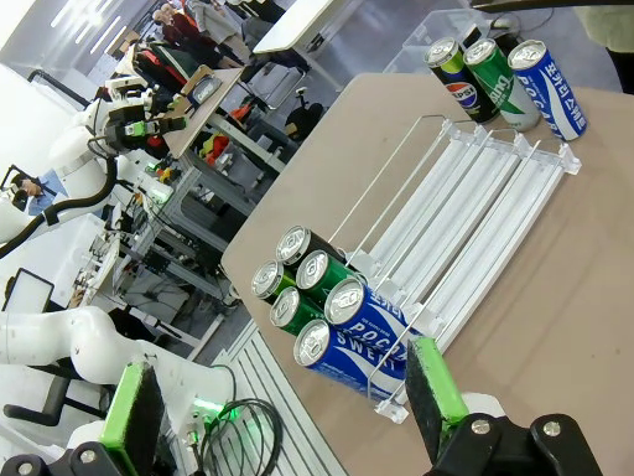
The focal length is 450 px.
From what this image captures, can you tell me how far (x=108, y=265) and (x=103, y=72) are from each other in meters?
3.238

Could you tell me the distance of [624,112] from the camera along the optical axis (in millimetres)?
455

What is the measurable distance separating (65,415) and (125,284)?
1.147 metres

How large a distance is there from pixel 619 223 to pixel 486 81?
251 millimetres

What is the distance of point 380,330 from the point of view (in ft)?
1.473

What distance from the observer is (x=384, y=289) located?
24.04 inches

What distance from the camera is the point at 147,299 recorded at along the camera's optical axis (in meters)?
3.320

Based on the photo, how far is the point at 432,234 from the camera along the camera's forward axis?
602 mm

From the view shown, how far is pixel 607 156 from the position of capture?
1.482 feet

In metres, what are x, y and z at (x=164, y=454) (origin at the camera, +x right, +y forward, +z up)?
(-0.405, 1.054, -0.574)

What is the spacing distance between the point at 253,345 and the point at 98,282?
1849 millimetres

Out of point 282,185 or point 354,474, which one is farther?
point 282,185

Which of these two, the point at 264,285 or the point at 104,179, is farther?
the point at 104,179

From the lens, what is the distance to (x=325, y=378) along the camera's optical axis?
2.038 ft

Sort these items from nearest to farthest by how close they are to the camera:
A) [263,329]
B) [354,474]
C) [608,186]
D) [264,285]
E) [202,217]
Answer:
[608,186] → [354,474] → [264,285] → [263,329] → [202,217]

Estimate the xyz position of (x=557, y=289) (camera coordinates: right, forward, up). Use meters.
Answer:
(0.255, 0.428, -0.055)

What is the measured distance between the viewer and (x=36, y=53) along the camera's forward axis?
3.888 meters

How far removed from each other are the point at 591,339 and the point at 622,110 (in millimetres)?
297

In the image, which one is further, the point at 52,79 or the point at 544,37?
the point at 52,79

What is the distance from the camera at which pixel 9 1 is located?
120.45 inches

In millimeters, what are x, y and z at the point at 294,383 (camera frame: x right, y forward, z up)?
(-34, 658, -220)

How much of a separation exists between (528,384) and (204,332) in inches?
110.28

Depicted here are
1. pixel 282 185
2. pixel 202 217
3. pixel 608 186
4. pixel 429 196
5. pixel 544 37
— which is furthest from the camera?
pixel 202 217
